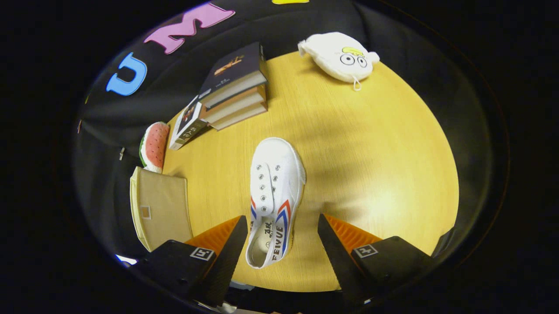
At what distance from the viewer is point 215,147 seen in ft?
1.196

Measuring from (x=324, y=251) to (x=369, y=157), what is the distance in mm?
205

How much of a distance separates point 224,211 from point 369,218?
1.002 feet

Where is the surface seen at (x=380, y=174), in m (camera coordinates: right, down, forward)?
(0.159, 0.022, 0.196)

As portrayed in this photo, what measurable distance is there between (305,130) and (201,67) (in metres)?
0.636

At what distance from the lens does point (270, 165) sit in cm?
22.8

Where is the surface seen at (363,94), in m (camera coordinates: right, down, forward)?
(0.168, -0.164, 0.235)

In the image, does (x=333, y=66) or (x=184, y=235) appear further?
(x=184, y=235)

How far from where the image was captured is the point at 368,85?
0.766ft

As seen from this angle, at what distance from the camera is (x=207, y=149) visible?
378mm

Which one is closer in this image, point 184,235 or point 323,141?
point 323,141

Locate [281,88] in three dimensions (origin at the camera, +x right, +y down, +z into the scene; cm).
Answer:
(-0.5, -22.4, 32.9)

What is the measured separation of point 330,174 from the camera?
23.1 centimetres

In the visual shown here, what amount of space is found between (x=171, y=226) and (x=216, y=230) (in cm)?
32.9

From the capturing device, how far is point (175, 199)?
320 mm

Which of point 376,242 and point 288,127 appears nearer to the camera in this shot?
point 376,242

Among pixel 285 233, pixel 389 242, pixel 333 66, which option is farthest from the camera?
pixel 333 66

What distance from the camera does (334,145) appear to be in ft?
0.786

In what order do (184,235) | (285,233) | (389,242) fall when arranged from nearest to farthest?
(389,242), (285,233), (184,235)

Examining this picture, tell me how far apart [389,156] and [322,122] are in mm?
146

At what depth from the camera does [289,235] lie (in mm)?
199

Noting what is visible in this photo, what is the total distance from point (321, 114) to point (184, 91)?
29.14 inches

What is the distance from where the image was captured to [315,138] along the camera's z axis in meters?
0.258
